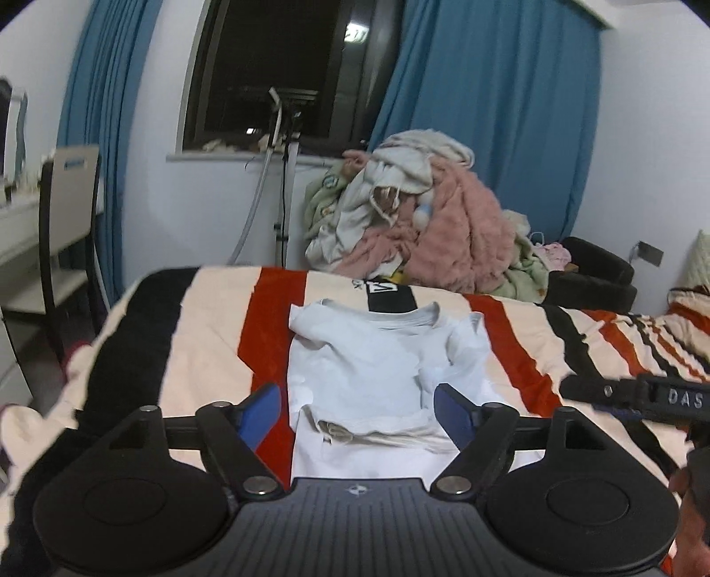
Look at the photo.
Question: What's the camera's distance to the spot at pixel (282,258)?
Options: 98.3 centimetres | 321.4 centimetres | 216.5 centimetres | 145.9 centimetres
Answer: 145.9 centimetres

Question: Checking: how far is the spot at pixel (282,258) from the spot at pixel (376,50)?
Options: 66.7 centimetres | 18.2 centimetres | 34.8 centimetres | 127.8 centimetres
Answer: 127.8 centimetres

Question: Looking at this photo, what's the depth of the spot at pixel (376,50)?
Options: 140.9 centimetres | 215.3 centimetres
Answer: 140.9 centimetres

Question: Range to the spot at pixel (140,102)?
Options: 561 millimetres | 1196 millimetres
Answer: 1196 millimetres

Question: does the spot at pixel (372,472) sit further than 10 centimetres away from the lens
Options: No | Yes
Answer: Yes

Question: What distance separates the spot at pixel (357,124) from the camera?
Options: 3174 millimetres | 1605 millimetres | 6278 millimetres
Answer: 1605 millimetres

